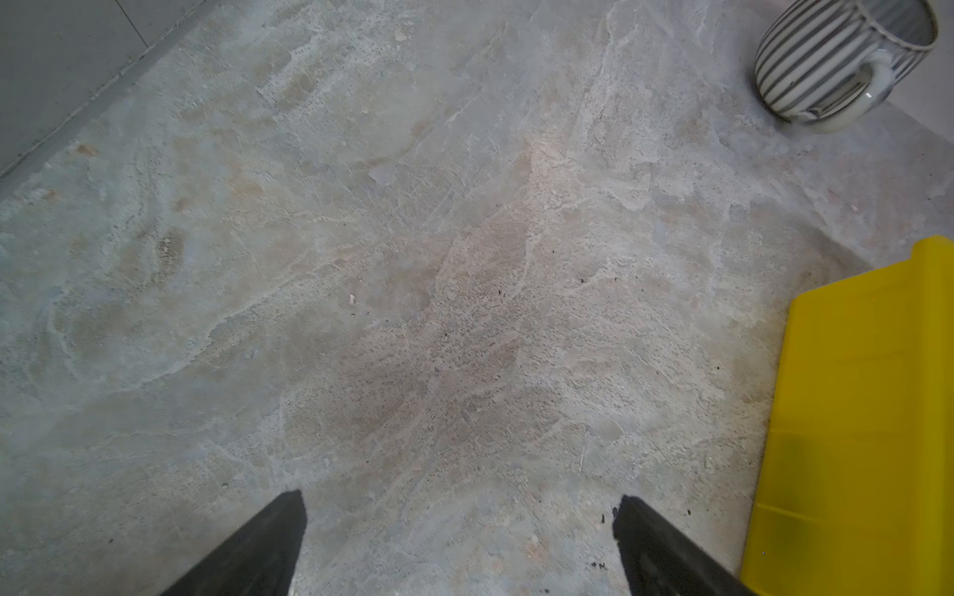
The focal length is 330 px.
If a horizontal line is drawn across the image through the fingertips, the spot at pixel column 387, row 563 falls below it.
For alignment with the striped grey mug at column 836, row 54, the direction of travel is right.
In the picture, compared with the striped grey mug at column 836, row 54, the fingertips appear lower.
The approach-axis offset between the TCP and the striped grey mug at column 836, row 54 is 24cm.
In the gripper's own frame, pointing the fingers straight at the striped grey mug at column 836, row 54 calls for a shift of 28cm right and 14cm up.
